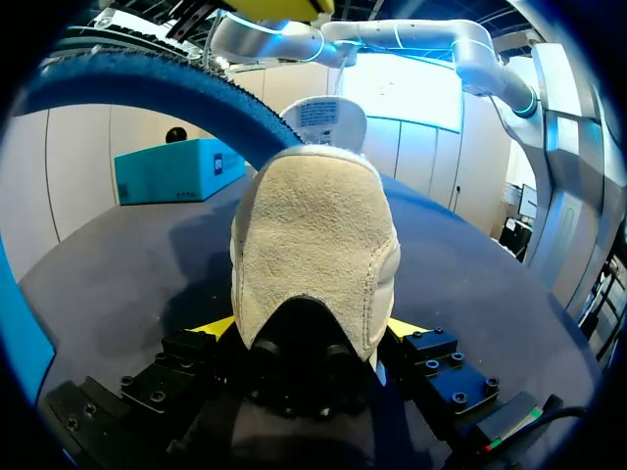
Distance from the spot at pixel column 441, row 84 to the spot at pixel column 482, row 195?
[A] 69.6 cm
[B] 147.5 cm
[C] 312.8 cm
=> B
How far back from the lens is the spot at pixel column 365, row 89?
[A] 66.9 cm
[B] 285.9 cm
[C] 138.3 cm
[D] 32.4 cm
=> C
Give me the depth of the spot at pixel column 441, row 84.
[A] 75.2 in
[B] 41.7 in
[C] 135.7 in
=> B
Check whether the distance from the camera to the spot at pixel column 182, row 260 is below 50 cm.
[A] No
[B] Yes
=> B
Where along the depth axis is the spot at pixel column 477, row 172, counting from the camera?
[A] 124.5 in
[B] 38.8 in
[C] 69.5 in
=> C
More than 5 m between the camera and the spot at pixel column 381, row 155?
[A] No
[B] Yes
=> A
